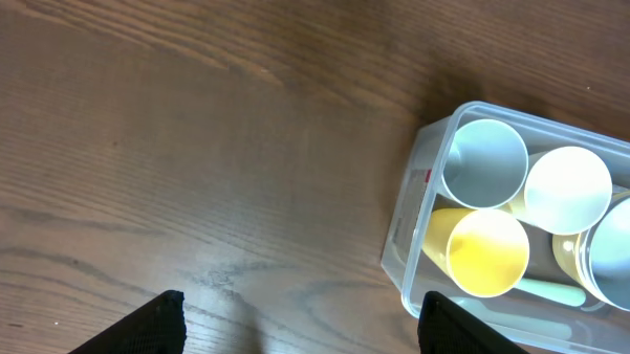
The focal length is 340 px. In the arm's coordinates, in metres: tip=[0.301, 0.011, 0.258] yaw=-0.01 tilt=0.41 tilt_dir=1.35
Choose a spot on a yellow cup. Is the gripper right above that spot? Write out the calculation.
Yellow cup: pixel (477, 244)
Going straight down, the gripper lands at: (272, 206)
Offset right in the image ≈ 0.193 m
Offset up in the image ≈ -0.029 m
Image right, in the arm's axes = (cos(yaw), sin(yaw)) = (cos(-0.01), sin(-0.01)) = (1.000, -0.010)
Image up, in the arm's axes = (-sin(yaw), cos(yaw)) = (0.010, 1.000)
Move = offset right × image right + offset up × image up = 0.193 × (1.000, -0.010) + (-0.029) × (0.010, 1.000) = (0.193, -0.031) m
Target = tip + move = (0.301, 0.011) + (0.193, -0.031) = (0.494, -0.020) m
Distance to move = √(0.193² + (-0.031)²) = 0.195 m
Lined up (within 0.02 m)? 0.195 ≥ 0.02, so no
